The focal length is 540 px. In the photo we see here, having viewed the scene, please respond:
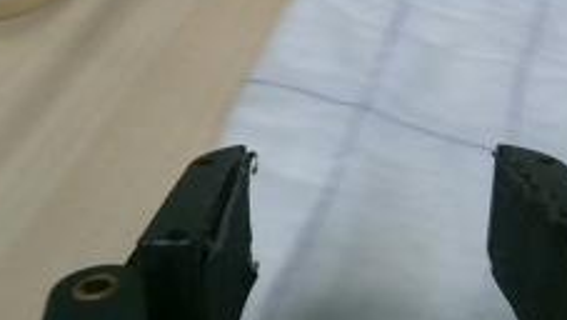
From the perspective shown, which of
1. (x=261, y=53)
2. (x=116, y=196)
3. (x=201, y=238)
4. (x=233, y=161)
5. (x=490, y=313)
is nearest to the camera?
(x=201, y=238)

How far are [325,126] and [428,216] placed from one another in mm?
43

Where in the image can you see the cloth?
(450, 98)

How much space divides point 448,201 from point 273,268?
0.181 ft

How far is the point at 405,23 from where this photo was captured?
19.2cm

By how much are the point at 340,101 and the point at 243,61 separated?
0.04 meters

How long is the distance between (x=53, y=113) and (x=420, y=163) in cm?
11.9

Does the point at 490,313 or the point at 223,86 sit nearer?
the point at 490,313

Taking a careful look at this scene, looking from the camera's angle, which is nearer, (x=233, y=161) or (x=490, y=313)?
(x=233, y=161)

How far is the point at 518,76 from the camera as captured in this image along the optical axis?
0.586ft

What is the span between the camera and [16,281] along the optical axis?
0.506ft

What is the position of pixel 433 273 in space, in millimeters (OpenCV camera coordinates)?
(42, 31, 148)

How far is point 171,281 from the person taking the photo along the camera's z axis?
0.231ft

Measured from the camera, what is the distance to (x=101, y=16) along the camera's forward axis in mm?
201

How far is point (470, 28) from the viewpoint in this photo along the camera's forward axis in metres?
0.19

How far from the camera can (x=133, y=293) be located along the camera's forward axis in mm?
67

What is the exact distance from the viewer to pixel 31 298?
152mm

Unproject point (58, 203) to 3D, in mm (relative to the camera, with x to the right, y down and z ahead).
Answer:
(-66, 13, 165)
